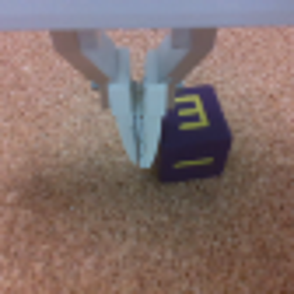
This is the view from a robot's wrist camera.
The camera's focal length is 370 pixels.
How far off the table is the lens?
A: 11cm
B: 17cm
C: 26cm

B: 17cm

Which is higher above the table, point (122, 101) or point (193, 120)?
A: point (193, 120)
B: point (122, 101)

A: point (193, 120)

